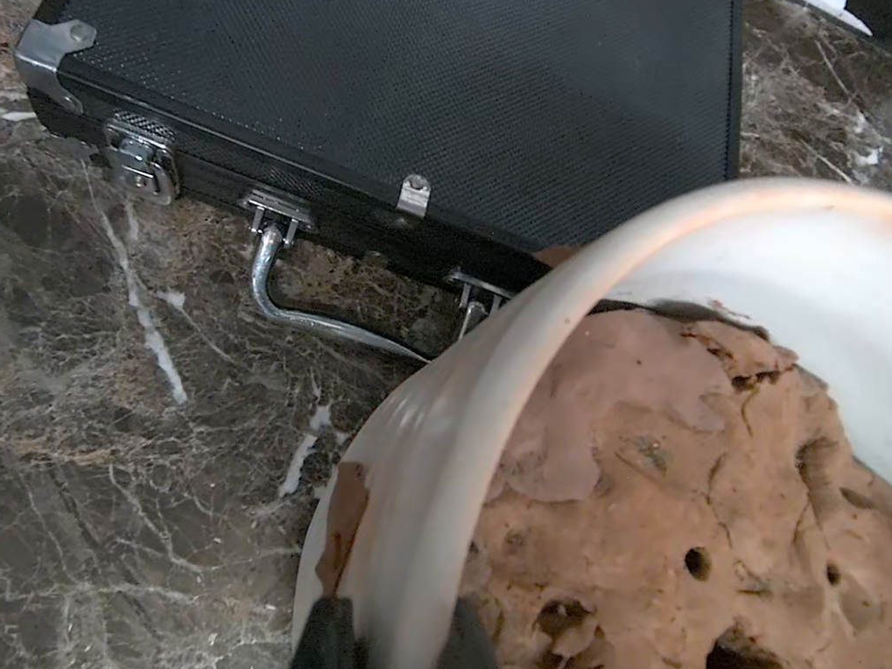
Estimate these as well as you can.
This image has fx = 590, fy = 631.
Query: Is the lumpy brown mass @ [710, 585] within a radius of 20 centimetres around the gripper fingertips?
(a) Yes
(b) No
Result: (a) Yes
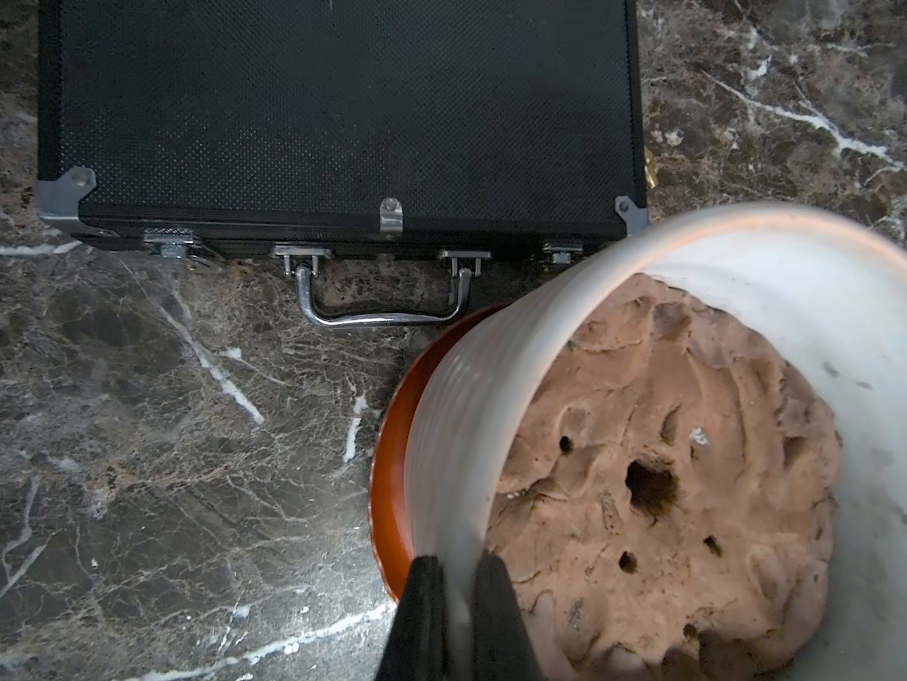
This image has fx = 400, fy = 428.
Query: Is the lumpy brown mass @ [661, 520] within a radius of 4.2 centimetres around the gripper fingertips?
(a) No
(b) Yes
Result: (a) No
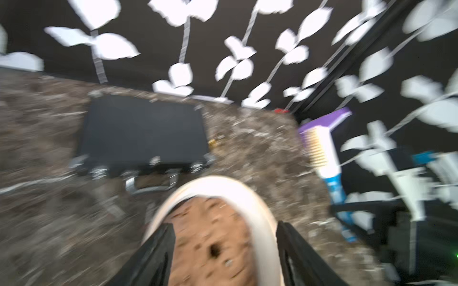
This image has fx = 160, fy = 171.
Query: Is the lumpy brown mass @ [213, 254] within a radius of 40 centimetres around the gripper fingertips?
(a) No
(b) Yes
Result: (b) Yes
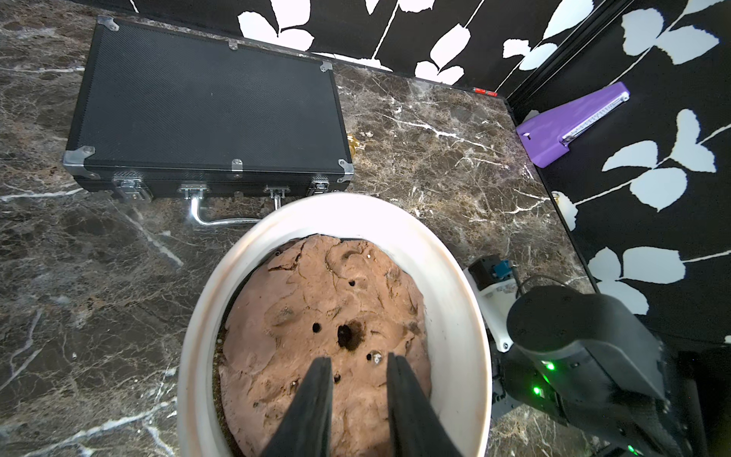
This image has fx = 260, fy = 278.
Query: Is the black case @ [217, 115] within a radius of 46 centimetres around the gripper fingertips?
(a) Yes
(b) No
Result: (a) Yes
